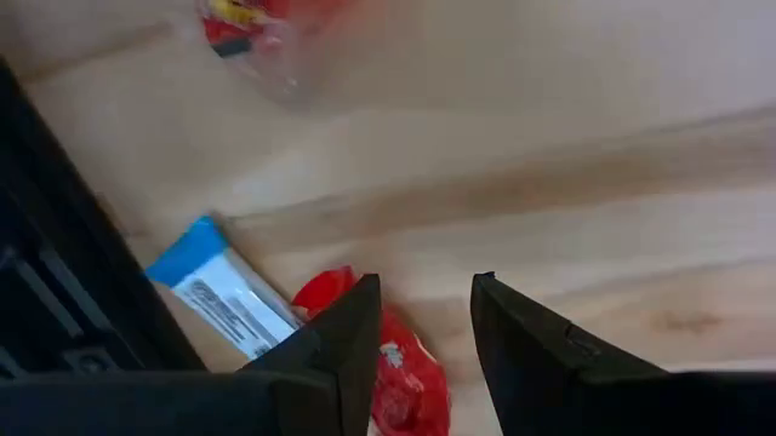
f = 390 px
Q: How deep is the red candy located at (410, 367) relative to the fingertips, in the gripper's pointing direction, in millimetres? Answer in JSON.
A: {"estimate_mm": 11}
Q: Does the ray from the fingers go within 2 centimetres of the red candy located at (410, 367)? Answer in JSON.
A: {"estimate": false}
